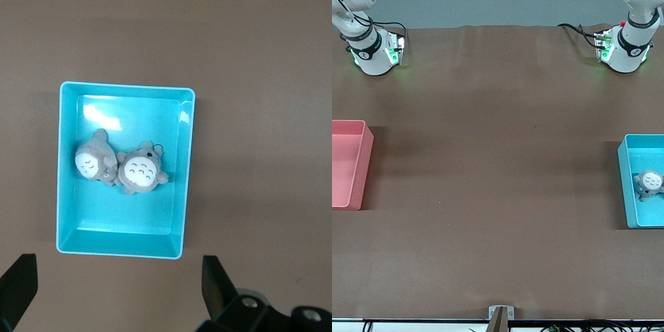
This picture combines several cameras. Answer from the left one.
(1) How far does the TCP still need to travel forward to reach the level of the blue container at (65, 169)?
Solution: 39.2 centimetres from the fingertips.
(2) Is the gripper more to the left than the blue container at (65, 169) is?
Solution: no
